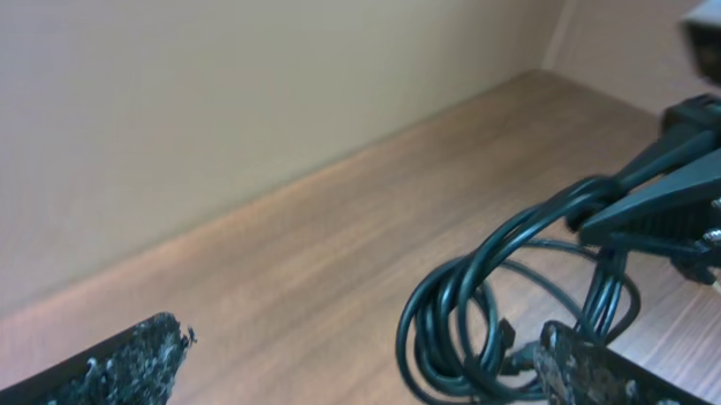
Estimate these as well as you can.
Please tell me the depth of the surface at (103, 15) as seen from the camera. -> Approximately 14.0 in.
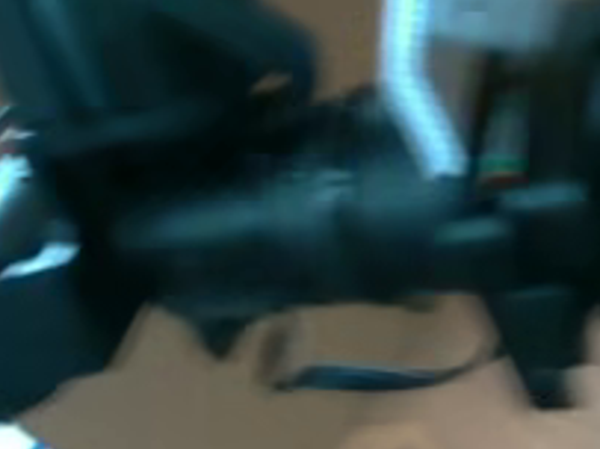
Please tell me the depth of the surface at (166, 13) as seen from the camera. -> Approximately 9.2 in.
